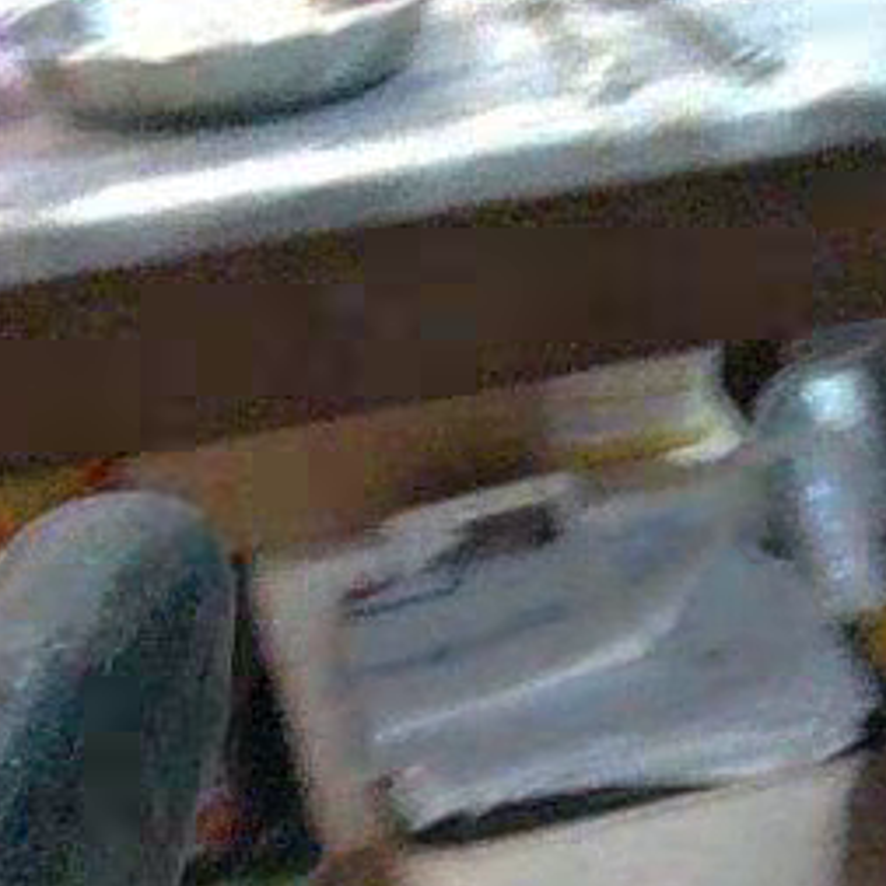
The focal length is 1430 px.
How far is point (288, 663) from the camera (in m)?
1.036
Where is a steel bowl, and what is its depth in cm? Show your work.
Position in the image: (155, 15)
Opposite edges: (20, 51), (421, 19)
Apparent span = sqrt((421 - 20)^2 + (51 - 19)^2) = 402 px
Actual span: about 14.0 cm
Distance from the camera = focal length * actual span / apparent span = 1430 * 14.0 / 402 = 49.8 cm
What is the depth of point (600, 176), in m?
0.431
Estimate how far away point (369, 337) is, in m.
0.457
